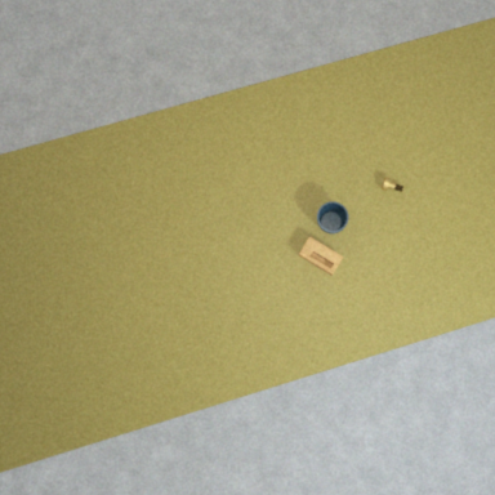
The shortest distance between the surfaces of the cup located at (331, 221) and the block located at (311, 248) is 1.9 cm.
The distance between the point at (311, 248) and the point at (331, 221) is 6.5 cm.
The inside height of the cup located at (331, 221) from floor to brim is 4.1 cm.
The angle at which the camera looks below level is 80 deg.
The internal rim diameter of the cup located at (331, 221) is 4.6 cm.
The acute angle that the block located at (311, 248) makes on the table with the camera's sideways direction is 32 deg.
